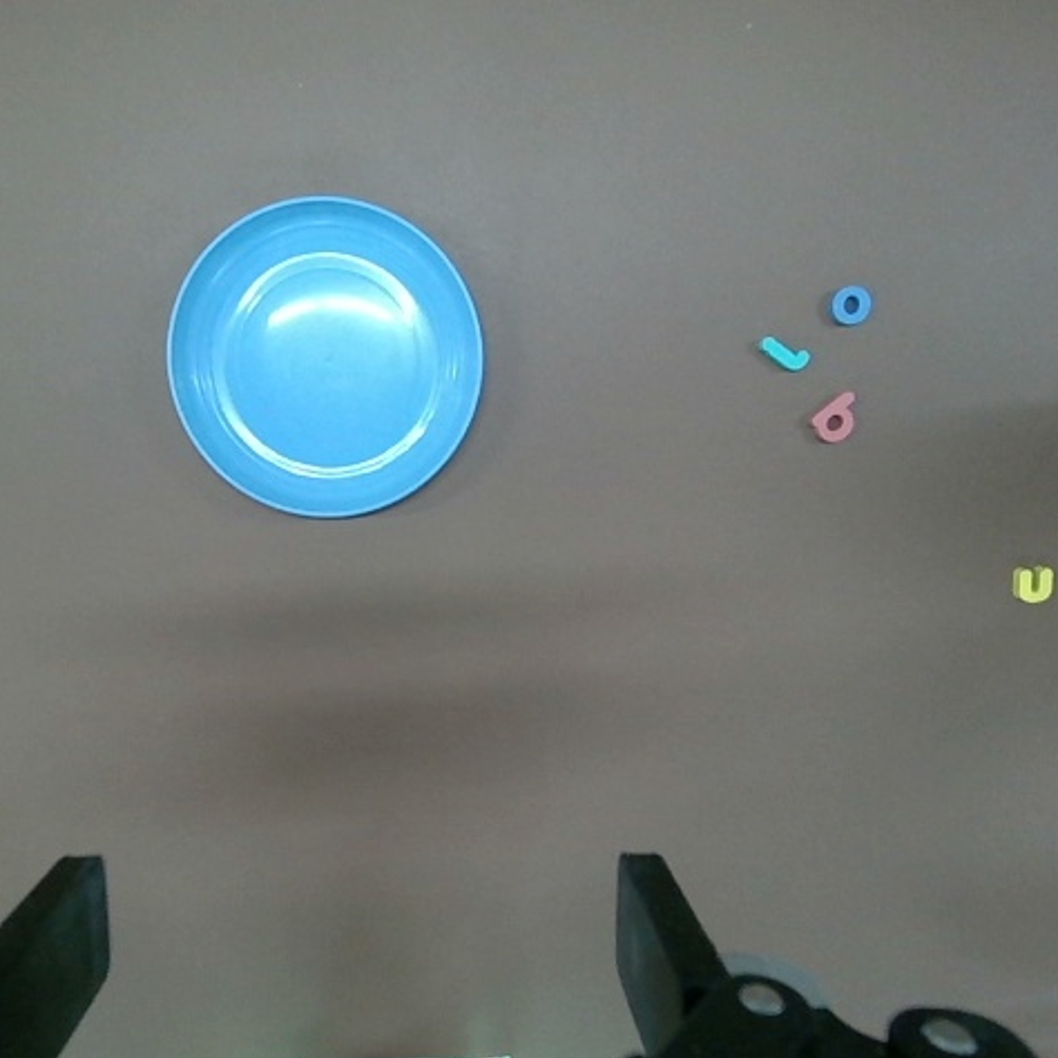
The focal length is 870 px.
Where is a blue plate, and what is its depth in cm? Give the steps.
Pixel: (326, 340)
Endpoints: (324, 197), (324, 516)
Apparent size = 516 - 197 = 319 px
True size ≈ 19.9 cm
Depth = focal length · true size / apparent size = 870 · 19.9 / 319 = 54.3 cm
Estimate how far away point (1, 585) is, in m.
0.589
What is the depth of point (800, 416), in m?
0.578
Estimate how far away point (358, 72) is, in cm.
53.6
